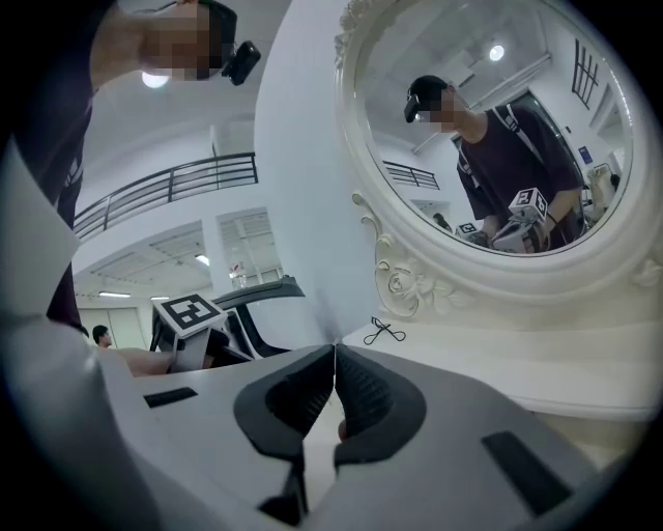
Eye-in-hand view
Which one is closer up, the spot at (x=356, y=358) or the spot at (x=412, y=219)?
spot at (x=356, y=358)
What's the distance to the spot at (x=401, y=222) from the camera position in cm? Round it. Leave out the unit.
26
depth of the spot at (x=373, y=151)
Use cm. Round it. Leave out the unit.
31
